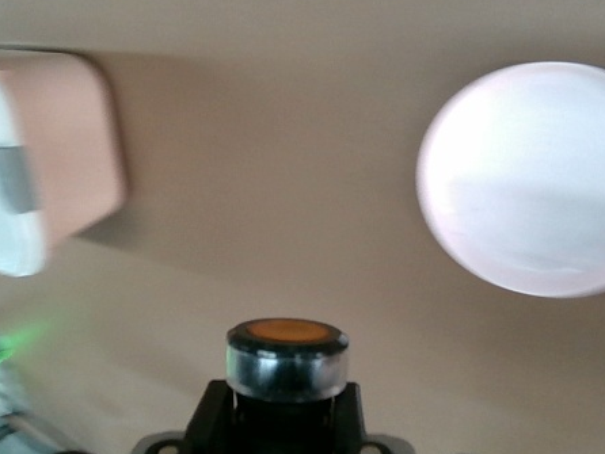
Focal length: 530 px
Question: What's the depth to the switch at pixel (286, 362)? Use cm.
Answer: 13.4 cm

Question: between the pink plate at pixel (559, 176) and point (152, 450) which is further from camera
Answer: the pink plate at pixel (559, 176)

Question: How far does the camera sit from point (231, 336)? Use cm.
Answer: 14.7 cm

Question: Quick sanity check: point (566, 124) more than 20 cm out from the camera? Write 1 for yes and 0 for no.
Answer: 1

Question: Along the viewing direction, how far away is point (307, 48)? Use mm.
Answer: 460 mm

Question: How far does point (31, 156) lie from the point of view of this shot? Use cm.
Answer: 50.2 cm

